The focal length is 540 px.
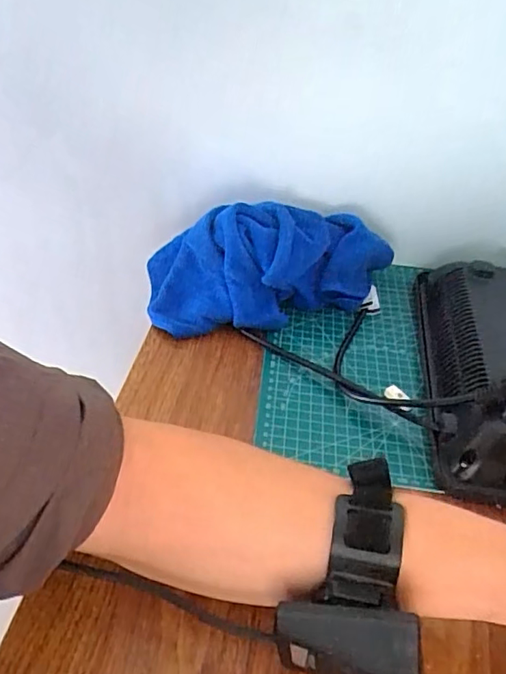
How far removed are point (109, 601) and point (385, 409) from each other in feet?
0.82

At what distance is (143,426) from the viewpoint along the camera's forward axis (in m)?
0.32

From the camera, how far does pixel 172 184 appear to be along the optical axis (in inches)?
27.10

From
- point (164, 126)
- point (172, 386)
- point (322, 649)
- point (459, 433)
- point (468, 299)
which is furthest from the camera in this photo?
point (164, 126)

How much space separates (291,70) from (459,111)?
0.15 meters

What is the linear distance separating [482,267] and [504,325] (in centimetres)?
6.2

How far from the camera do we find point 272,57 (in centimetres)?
34.7

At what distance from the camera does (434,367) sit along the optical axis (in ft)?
1.63

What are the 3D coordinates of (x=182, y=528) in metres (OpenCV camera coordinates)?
(-0.038, 0.103, 0.291)

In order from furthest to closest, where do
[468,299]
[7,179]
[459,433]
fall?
[7,179] → [468,299] → [459,433]

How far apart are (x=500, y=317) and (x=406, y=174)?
0.539 ft

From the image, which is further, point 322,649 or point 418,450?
point 418,450

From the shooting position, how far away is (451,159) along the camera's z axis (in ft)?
1.65

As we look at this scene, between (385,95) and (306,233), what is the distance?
6.17 inches

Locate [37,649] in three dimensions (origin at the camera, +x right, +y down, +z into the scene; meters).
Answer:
(-0.120, 0.175, 0.302)

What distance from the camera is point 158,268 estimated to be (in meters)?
0.54

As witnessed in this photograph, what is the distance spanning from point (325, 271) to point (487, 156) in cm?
18.1

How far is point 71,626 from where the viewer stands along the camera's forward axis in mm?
313

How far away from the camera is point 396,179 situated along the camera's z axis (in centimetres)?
53.5

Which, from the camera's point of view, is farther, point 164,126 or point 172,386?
point 164,126

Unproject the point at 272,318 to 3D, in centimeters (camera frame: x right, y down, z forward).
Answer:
(1.9, -1.7, 51.6)

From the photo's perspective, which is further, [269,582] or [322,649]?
[269,582]

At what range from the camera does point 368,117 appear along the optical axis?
0.42 m
